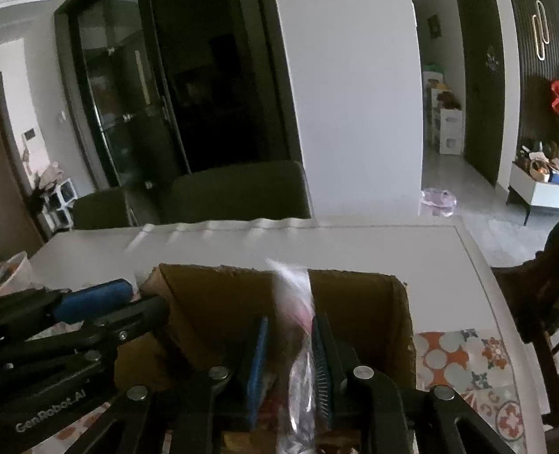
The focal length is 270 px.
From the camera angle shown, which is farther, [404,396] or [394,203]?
[394,203]

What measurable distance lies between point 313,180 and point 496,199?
1782 millimetres

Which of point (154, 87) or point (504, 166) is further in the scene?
point (504, 166)

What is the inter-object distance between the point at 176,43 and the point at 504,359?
1773 mm

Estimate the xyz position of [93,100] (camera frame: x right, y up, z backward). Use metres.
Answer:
(-1.294, 0.910, -1.410)

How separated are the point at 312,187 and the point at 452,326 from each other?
1134 millimetres

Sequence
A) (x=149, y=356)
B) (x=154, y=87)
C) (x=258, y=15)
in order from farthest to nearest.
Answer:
(x=154, y=87) > (x=258, y=15) > (x=149, y=356)

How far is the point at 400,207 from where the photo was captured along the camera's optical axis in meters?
1.32

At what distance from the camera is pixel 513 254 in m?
1.24

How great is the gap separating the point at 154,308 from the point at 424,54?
4.36 meters

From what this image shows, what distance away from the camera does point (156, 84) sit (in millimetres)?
1313

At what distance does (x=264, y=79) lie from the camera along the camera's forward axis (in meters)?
1.24

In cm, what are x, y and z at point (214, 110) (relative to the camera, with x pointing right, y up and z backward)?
(-36.9, 66.4, -140.9)

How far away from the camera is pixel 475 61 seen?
1.91 metres

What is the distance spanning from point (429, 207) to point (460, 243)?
1178 millimetres

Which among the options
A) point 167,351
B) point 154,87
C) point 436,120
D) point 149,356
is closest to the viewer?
point 149,356

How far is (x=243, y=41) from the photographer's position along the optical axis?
1186mm

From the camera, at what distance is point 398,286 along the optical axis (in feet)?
0.60

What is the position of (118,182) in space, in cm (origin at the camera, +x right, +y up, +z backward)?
(-119.7, 34.9, -175.1)

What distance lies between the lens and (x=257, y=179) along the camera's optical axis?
2.070 feet

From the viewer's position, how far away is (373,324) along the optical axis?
0.22m

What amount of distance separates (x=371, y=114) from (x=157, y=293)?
3.811 feet
